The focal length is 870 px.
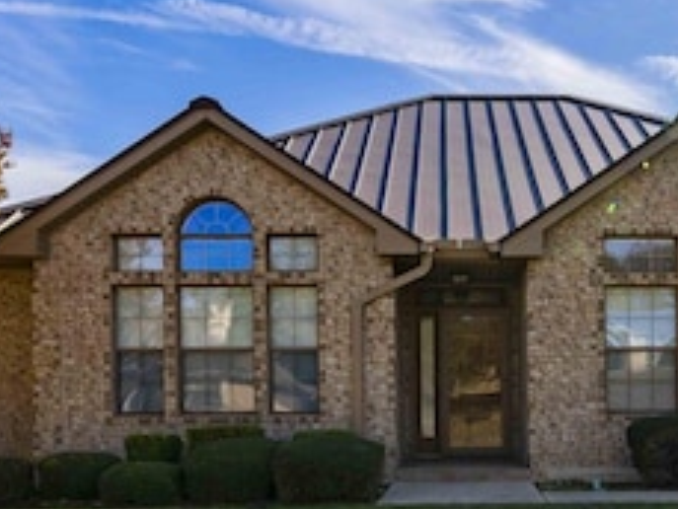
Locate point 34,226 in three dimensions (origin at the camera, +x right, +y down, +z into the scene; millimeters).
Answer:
(-4335, -360, 14235)

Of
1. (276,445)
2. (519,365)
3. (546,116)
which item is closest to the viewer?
(276,445)

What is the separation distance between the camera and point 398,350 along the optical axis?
14472 millimetres

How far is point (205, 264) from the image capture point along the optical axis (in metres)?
14.1

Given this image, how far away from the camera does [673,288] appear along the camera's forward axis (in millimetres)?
12868

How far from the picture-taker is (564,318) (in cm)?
1299

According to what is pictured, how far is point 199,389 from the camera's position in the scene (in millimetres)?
13993

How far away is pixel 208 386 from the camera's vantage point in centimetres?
1397

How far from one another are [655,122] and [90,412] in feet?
42.8

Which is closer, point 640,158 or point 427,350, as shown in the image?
point 640,158

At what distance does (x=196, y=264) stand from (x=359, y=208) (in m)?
2.69

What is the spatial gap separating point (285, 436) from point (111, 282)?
11.7ft

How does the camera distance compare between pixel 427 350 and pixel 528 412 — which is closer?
pixel 528 412

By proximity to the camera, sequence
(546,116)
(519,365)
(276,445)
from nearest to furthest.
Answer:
(276,445) < (519,365) < (546,116)

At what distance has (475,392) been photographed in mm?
15476

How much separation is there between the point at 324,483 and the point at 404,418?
437 centimetres

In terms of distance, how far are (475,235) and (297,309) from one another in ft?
9.89

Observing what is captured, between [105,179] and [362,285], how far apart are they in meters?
4.13

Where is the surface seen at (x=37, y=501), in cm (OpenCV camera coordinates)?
(-395, 341, 1274)

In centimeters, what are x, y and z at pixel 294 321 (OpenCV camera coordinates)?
(-58, 106, 1381)

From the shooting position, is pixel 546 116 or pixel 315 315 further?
pixel 546 116

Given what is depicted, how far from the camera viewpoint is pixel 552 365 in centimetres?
1295

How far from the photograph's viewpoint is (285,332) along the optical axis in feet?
45.3
